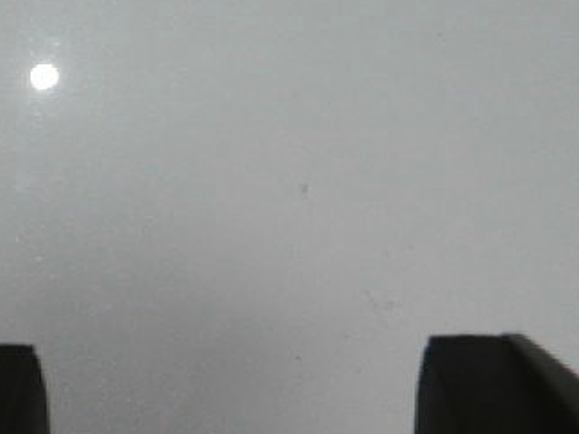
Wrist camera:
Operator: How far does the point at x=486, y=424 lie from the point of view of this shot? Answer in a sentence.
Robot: The point at x=486, y=424 sits 9.7 cm from the camera.
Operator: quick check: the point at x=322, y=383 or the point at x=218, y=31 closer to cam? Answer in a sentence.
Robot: Looking at the point at x=322, y=383 and the point at x=218, y=31, the camera sits closer to the point at x=322, y=383.
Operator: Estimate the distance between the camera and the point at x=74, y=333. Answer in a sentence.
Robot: The camera is separated from the point at x=74, y=333 by 37.1 cm.
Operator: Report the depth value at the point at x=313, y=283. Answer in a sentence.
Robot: From the viewpoint of this photo, the point at x=313, y=283 is 38.3 cm away.
